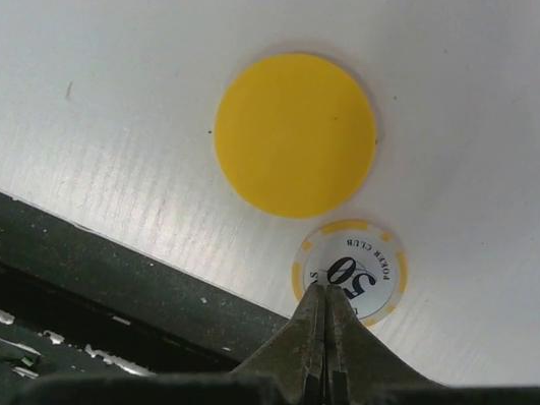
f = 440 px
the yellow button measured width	5 cm.
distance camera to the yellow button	14 cm.
